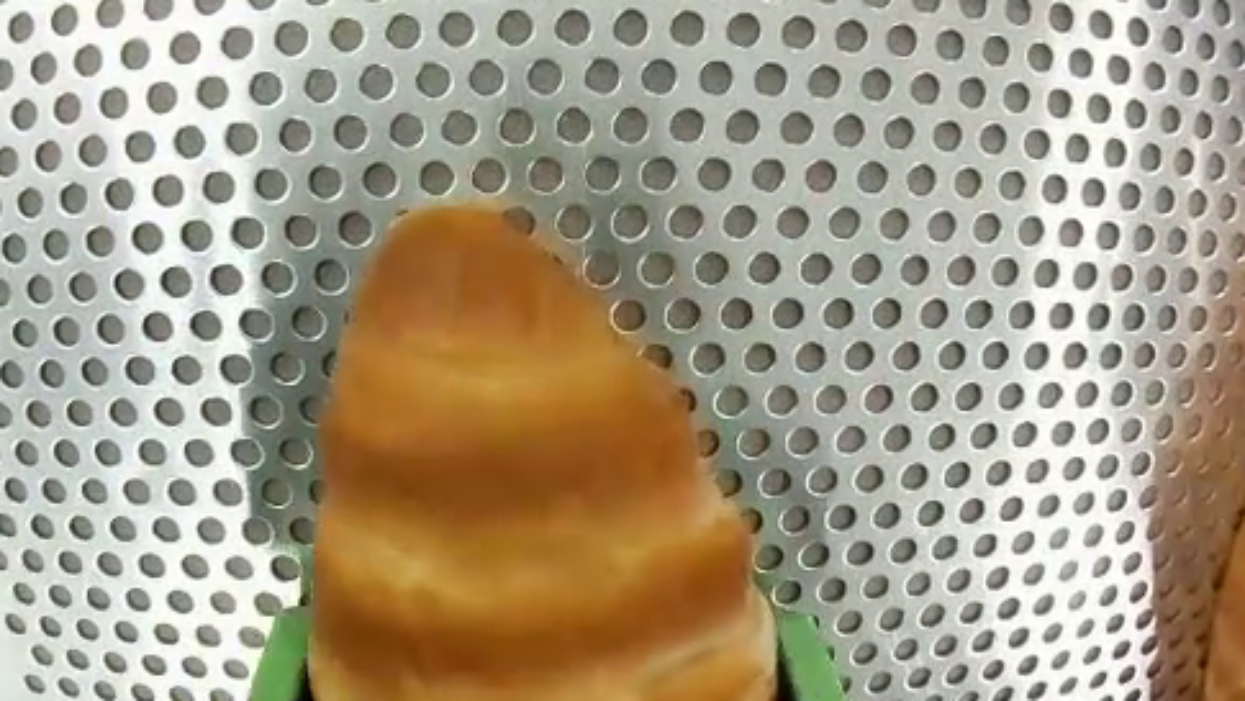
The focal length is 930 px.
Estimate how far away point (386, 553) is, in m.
0.11
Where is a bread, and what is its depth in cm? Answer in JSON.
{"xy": [535, 579], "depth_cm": 10.8}
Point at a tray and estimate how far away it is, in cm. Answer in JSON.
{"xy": [871, 60], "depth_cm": 12.6}
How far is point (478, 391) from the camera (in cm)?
10.8
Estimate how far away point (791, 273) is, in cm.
13.6
